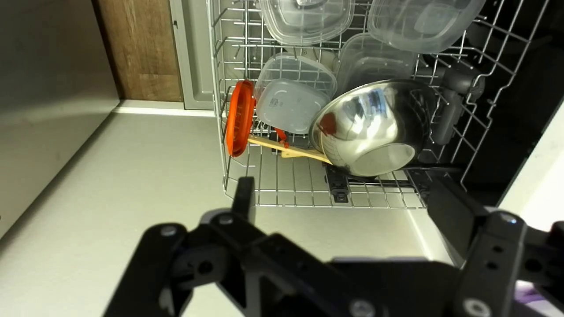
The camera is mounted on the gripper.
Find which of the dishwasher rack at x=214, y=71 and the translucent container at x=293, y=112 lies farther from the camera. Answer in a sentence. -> Depth comparison of the dishwasher rack at x=214, y=71 and the translucent container at x=293, y=112: the farther is the translucent container.
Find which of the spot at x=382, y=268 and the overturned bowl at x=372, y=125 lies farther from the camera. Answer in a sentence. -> Depth comparison of the spot at x=382, y=268 and the overturned bowl at x=372, y=125: the farther is the overturned bowl at x=372, y=125.
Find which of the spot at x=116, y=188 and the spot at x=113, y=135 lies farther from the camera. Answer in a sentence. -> Depth comparison of the spot at x=116, y=188 and the spot at x=113, y=135: the farther is the spot at x=113, y=135.
